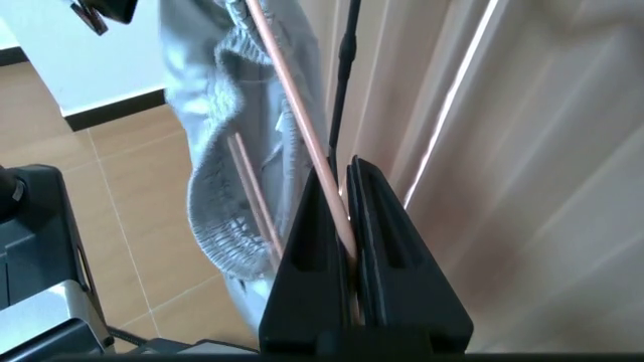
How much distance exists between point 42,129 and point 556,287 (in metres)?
2.27

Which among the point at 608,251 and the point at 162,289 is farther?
the point at 162,289

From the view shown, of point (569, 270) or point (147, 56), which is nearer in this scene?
point (569, 270)

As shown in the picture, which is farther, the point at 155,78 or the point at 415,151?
the point at 155,78

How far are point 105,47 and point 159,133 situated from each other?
19.10 inches

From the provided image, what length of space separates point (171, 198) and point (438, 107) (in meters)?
1.16

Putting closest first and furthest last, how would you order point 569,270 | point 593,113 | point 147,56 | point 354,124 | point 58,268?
point 58,268, point 593,113, point 569,270, point 354,124, point 147,56

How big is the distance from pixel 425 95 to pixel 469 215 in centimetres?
32.7

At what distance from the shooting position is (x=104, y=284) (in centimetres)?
118.0

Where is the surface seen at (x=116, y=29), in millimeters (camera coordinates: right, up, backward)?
(-989, 743, -1565)

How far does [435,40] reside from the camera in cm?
62.2

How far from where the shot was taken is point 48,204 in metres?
0.44

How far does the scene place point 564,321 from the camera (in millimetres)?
744

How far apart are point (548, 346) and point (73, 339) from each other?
0.99 m

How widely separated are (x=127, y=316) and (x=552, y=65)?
53.38 inches

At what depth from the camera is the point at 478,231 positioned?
2.676 ft

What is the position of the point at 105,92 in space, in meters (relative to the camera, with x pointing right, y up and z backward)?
(-1.155, 0.487, -1.737)

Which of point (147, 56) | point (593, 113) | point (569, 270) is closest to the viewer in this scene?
point (593, 113)

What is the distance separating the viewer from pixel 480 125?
64.6cm

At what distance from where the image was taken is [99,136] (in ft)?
5.42

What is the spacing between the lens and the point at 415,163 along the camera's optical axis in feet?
2.83

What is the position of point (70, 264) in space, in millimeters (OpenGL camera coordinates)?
(-303, -101, -392)

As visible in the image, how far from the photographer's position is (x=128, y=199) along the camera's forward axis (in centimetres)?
141.1
